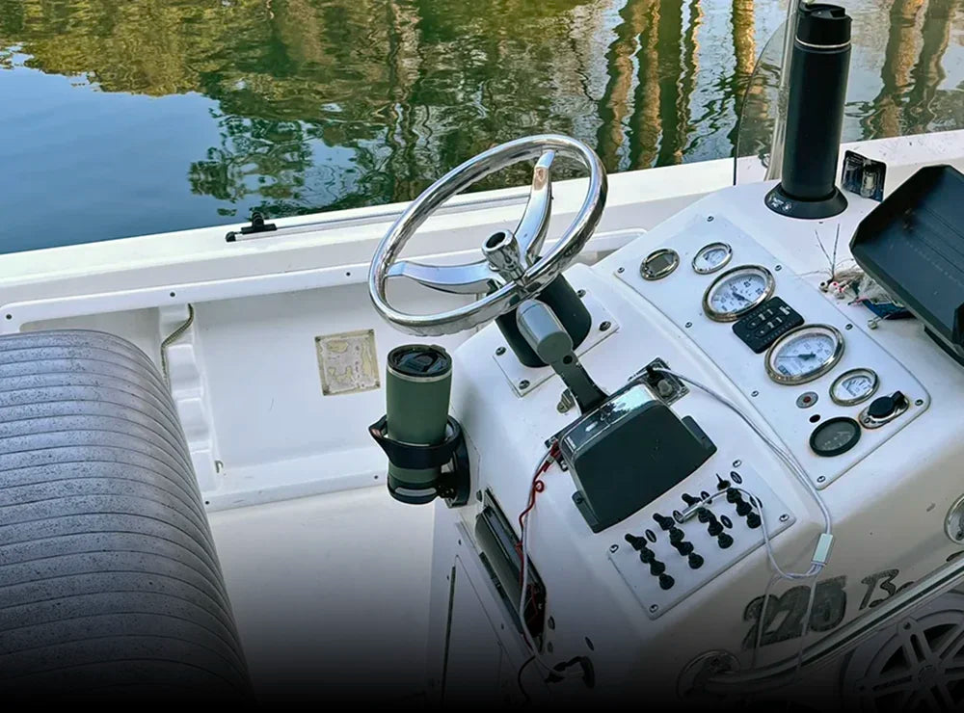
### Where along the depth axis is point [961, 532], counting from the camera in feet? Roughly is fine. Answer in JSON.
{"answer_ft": 7}

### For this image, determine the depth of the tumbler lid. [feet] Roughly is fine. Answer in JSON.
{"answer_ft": 7}

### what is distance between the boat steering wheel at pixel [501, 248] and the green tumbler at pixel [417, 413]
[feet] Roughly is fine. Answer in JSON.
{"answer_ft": 1}

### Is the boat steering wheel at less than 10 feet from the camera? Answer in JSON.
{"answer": true}

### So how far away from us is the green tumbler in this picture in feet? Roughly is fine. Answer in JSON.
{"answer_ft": 7}

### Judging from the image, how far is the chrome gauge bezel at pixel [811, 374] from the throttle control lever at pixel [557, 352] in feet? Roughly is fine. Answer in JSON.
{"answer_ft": 1}

